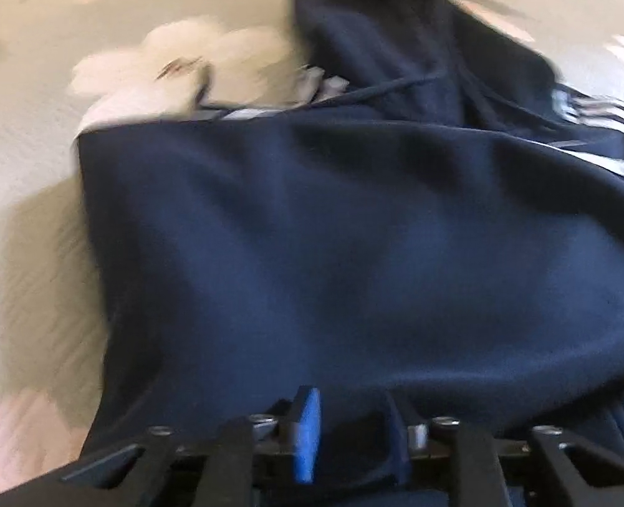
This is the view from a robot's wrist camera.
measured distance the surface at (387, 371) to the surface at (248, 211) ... 3.8 inches
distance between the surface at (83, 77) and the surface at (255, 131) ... 9.0 inches
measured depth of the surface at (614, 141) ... 11.9 inches
